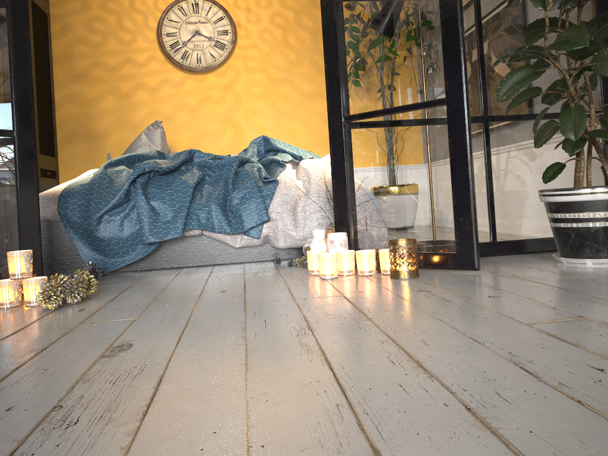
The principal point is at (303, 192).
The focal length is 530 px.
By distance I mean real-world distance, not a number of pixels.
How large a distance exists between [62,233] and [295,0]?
10.9 feet

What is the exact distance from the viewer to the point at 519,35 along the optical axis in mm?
2471

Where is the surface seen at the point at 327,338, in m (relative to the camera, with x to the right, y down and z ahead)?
(0.05, 0.33, 1.18)

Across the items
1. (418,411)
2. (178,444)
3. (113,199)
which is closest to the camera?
(178,444)

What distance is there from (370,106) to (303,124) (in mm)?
2813

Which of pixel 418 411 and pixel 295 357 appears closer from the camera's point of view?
pixel 418 411

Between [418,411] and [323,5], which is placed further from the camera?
[323,5]

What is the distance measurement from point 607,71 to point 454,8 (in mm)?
580

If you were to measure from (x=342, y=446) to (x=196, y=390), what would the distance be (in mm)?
332

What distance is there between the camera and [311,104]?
504cm

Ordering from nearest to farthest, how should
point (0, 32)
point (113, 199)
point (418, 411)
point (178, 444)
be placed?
point (178, 444), point (418, 411), point (0, 32), point (113, 199)

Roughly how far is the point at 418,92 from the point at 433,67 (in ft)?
0.36

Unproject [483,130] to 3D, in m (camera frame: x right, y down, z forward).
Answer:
(0.83, -0.28, 2.44)

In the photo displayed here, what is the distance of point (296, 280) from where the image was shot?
206 cm

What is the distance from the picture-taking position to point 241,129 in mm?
4957

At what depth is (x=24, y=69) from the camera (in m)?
2.18

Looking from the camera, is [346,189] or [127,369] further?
[346,189]

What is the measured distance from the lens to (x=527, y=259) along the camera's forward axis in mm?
2249

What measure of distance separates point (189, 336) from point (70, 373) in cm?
30

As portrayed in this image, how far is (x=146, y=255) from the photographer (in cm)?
273

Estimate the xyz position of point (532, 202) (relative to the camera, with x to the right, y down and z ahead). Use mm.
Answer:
(1069, 47, 2459)

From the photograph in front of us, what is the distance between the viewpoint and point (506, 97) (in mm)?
1941

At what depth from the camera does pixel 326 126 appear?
505 cm
